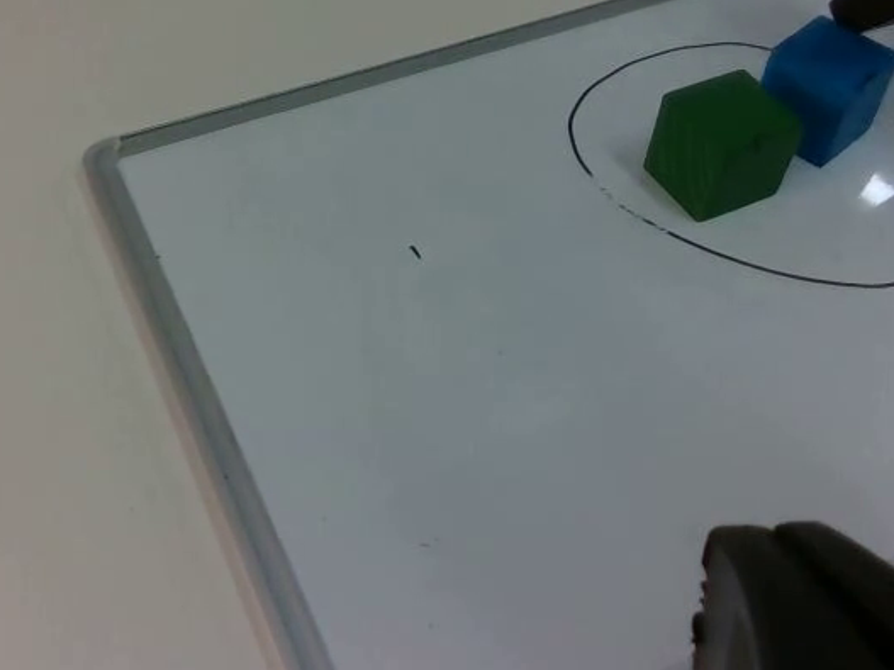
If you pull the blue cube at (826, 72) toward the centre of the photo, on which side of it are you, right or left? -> left
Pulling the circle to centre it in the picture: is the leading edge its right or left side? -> left
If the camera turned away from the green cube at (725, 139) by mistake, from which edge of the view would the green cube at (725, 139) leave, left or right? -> right
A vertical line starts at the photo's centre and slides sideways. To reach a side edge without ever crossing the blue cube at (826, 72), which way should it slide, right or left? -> left
